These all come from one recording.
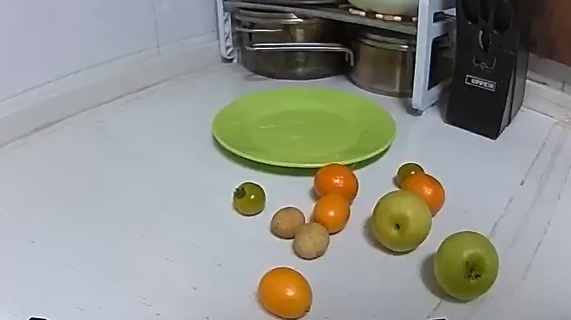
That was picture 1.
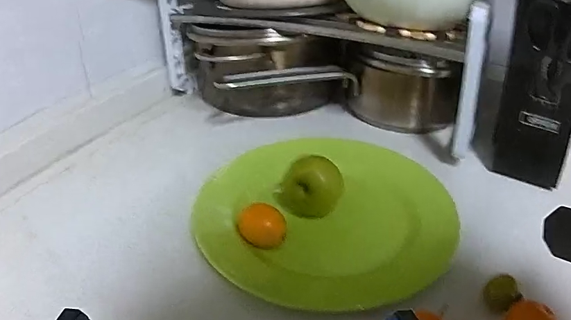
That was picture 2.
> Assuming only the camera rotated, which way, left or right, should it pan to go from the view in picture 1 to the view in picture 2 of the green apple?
right
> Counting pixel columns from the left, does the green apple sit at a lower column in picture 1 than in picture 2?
no
